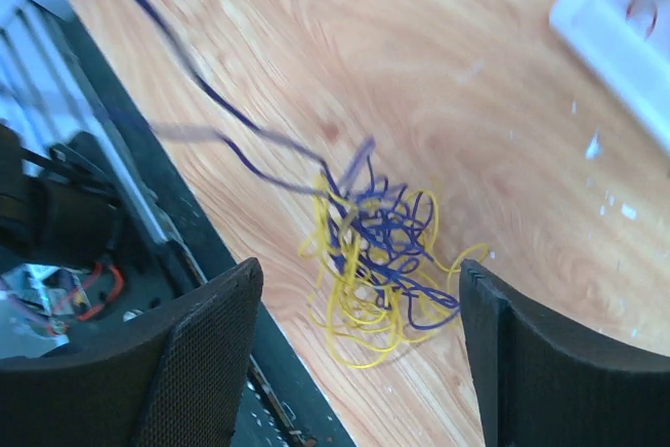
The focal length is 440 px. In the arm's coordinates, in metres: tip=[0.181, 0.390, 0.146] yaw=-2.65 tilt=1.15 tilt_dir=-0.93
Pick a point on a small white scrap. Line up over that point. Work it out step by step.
Small white scrap: at (595, 149)
Going straight down, the gripper lands at: (436, 297)
Error right in the picture: about 0.099 m
Error up in the picture: about 0.084 m
Picture right, in the arm's axes = (cos(yaw), sin(yaw)) = (cos(-2.65), sin(-2.65)) = (-0.882, -0.472)
Picture up, in the arm's axes = (-sin(yaw), cos(yaw)) = (0.472, -0.882)
Move = error right * picture right + error up * picture up = 0.099 * (-0.882, -0.472) + 0.084 * (0.472, -0.882) = (-0.048, -0.121) m
New position = tip + move = (0.181, 0.390) + (-0.048, -0.121) = (0.133, 0.269) m
Distance to move = sqrt((-0.048)^2 + (-0.121)^2) = 0.130 m
Already lined up (within 0.02 m)? 0.130 >= 0.02, so no
